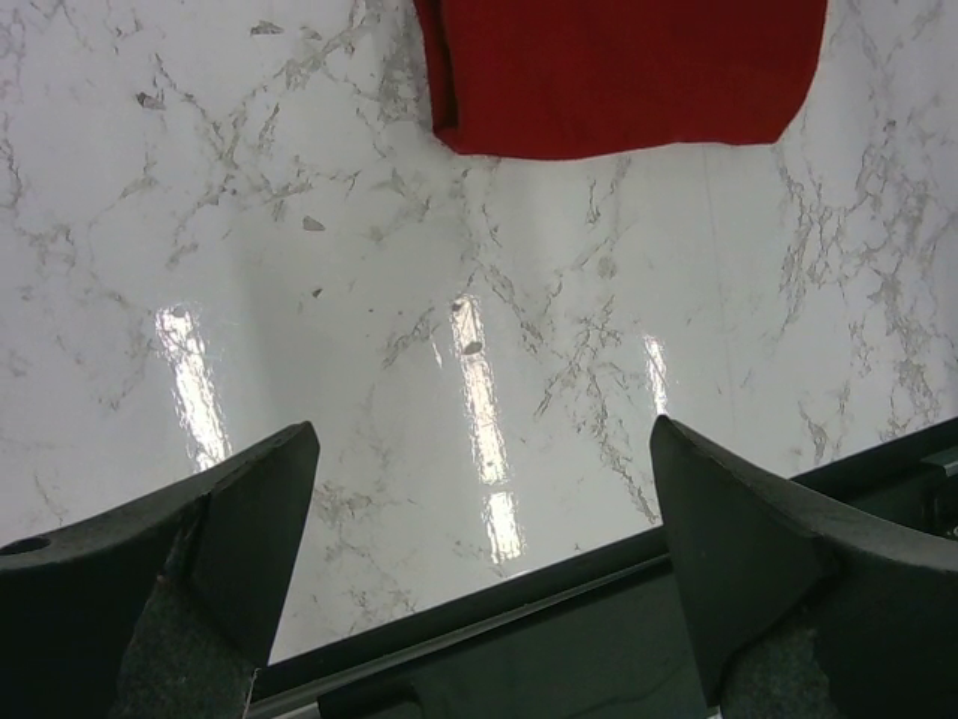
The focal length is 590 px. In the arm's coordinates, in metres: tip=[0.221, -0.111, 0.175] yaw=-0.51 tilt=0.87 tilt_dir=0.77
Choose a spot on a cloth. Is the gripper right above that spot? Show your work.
Cloth: at (533, 78)
Going straight down, the gripper lands at: (382, 380)
Offset right in the image: about 0.074 m
Offset up in the image: about 0.154 m
Image right, in the arm's axes = (cos(yaw), sin(yaw)) = (cos(-0.51), sin(-0.51)) = (0.873, -0.488)
Image up, in the arm's axes = (-sin(yaw), cos(yaw)) = (0.488, 0.873)
Move = offset right * image right + offset up * image up = 0.074 * (0.873, -0.488) + 0.154 * (0.488, 0.873) = (0.140, 0.098) m
New position = tip + move = (0.221, -0.111) + (0.140, 0.098) = (0.361, -0.013) m
Distance to move = sqrt(0.140^2 + 0.098^2) = 0.171 m
Lined up (within 0.02 m)? 0.171 >= 0.02, so no
